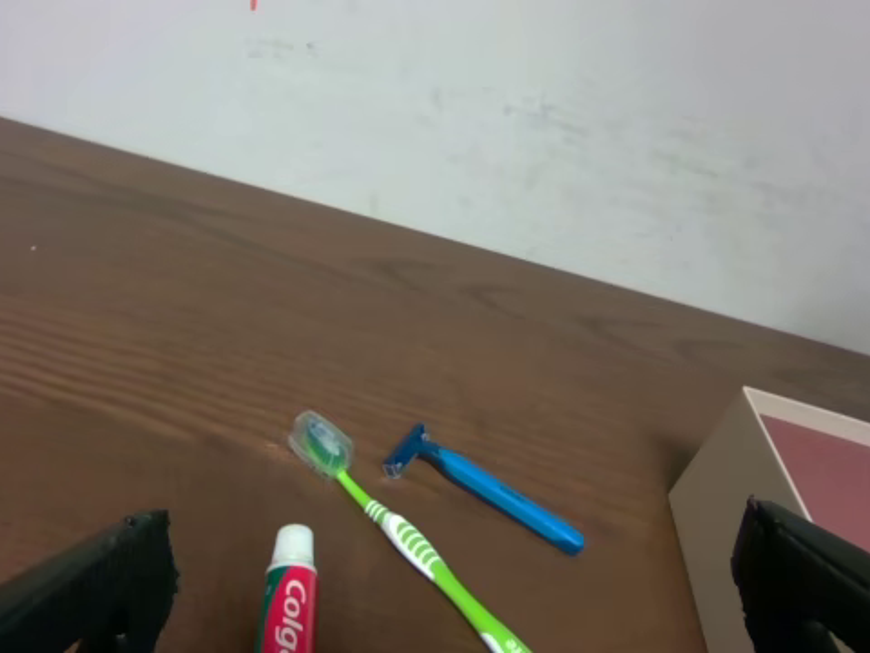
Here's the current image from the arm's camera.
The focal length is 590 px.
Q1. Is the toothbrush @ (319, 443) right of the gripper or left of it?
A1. Left, as far as I can tell.

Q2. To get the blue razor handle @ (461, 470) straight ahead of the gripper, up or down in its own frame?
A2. Move the gripper down.

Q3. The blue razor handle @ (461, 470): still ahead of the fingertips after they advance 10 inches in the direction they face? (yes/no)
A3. no

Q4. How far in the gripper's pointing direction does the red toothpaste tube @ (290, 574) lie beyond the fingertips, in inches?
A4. About 3.9 inches, forward only.

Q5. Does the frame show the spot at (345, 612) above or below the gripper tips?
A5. In the frame, the spot at (345, 612) is below the gripper tips.

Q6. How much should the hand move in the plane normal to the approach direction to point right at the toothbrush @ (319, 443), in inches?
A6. Go 2.6 inches left and 4.8 inches down.

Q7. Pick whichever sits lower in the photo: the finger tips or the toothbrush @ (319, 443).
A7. In the photo, the finger tips appear lower than the toothbrush @ (319, 443).

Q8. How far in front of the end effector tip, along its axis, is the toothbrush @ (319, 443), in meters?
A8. Approximately 0.185 meters.

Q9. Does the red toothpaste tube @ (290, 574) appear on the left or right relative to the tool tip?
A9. Left, that's it.

